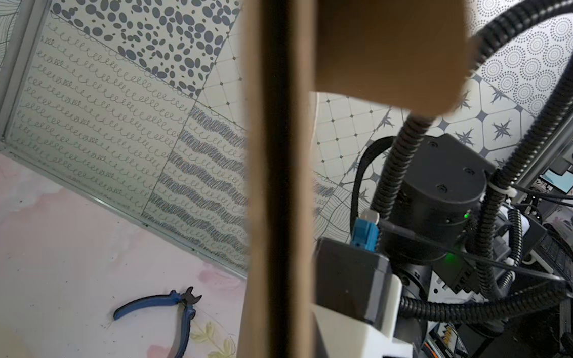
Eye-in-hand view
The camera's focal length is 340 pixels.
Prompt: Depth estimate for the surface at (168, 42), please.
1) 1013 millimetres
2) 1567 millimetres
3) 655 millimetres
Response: 3

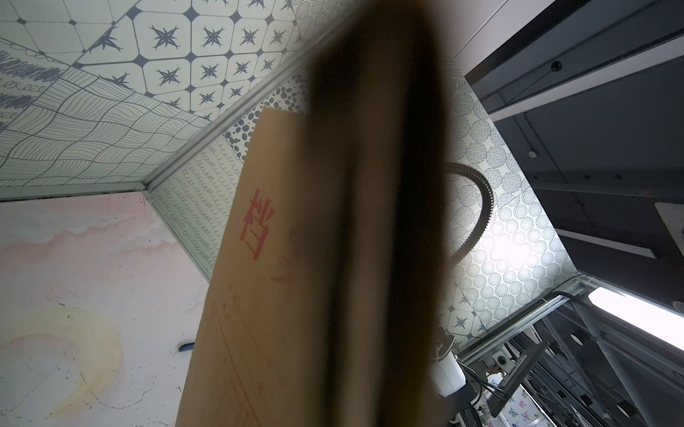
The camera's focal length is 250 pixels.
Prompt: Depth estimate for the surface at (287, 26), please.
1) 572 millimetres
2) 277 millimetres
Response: 1

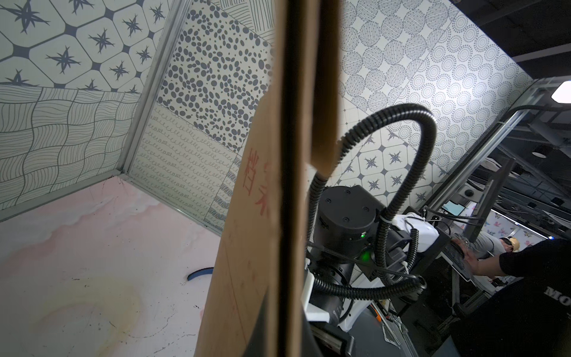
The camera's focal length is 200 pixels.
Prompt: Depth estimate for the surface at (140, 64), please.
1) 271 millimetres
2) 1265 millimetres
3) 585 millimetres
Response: 3

